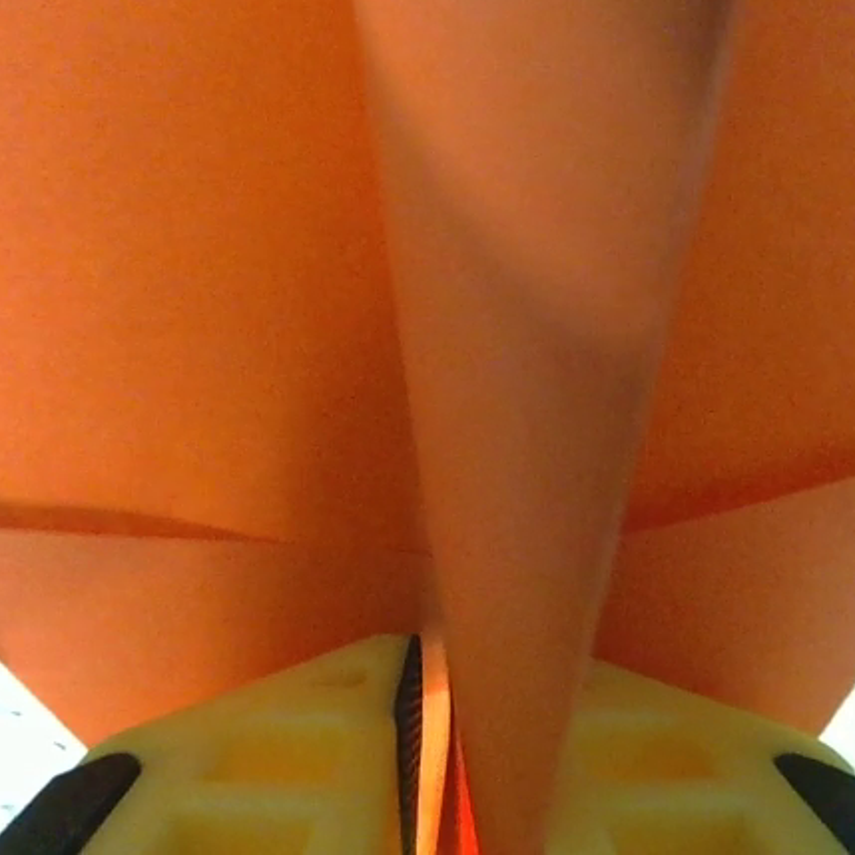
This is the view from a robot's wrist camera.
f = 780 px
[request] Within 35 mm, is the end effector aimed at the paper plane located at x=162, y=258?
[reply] no
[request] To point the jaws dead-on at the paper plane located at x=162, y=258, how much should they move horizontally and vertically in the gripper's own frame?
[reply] 30 mm to the left / 49 mm up
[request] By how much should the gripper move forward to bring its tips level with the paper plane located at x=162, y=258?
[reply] approx. 9 mm
